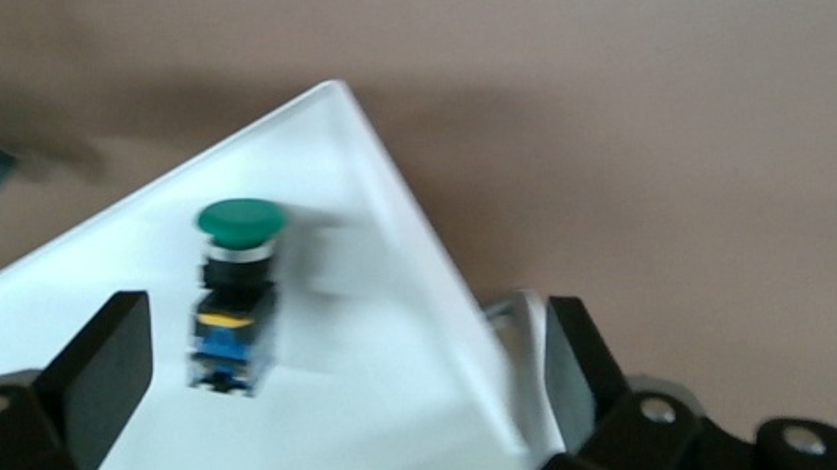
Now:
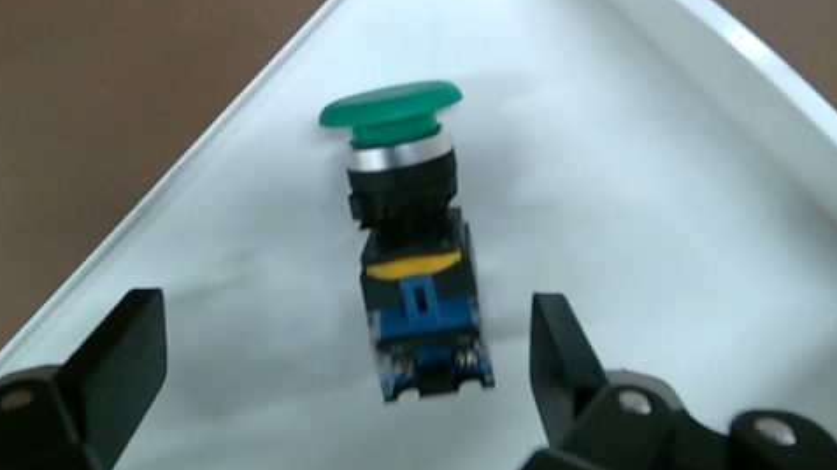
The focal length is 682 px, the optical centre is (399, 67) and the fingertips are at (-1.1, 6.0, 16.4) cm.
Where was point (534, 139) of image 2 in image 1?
[329, 255]
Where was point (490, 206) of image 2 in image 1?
[295, 286]
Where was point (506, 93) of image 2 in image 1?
[322, 223]
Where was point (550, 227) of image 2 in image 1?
[326, 308]
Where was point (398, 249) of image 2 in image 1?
[218, 308]
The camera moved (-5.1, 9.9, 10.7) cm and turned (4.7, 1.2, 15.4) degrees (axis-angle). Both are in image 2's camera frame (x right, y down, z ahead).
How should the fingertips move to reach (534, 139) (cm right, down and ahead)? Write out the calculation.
Same point in image 1: (329, 255)
Lens distortion: small
Without the rotation = (329, 255) rotated by (-4.7, -1.2, -15.4) degrees = (374, 331)
Shift in y = 331 − 139 = 192 px
Pixels from centre = 331 − 67 = 264 px
Depth = (focal length × move down − pixels from centre × move ahead) ÷ shift = (682 × 9.9 − 264 × 10.7) ÷ 192 = (6751.8 − 2824.8) ÷ 192 = 3927 ÷ 192 = 20.5 cm
Right of the camera = (x − centre x) × depth ÷ focal length = (534 − 399) × 20.5 ÷ 682 = 4.1 cm
Down from the camera = (y − centre y) × depth ÷ focal length = (139 − 67) × 20.5 ÷ 682 = 2.2 cm
From the fingertips = (right, down, depth) − fingertips = (4.1, 2.2, 20.5) − (-1.1, 6.0, 16.4) = (5.2, -3.8, 4.1) cm
Between the fingers? no
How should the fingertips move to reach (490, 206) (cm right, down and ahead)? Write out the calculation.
Same point in image 1: (295, 286)
Lens distortion: small
Without the rotation = (295, 286) rotated by (-4.7, -1.2, -15.4) degrees = (349, 372)
Shift in y = 372 − 206 = 166 px
Pixels from centre = 372 − 67 = 305 px
Depth = (focal length × move down − pixels from centre × move ahead) ÷ shift = (682 × 9.9 − 305 × 10.7) ÷ 166 = (6751.8 − 3263.5) ÷ 166 = 3488.3 ÷ 166 = 21.0 cm
Right of the camera = (x − centre x) × depth ÷ focal length = (490 − 399) × 21.0 ÷ 682 = 2.8 cm
Down from the camera = (y − centre y) × depth ÷ focal length = (206 − 67) × 21.0 ÷ 682 = 4.3 cm
From the fingertips = (right, down, depth) − fingertips = (2.8, 4.3, 21.0) − (-1.1, 6.0, 16.4) = (3.9, -1.7, 4.6) cm
Between the fingers? no
